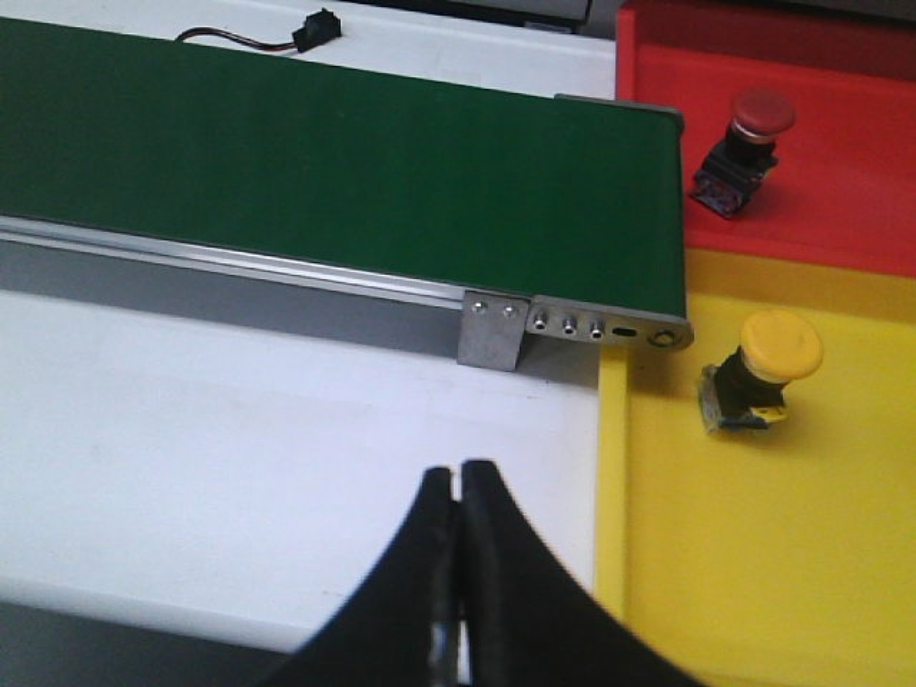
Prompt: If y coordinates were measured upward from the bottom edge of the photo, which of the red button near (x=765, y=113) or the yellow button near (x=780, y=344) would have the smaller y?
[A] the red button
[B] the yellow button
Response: B

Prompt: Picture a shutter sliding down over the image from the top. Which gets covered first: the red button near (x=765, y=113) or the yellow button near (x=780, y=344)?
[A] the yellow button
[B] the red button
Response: B

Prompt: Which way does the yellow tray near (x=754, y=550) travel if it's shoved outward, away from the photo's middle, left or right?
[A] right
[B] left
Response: A

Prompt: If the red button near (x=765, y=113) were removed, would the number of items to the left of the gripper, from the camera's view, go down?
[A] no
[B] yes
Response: A

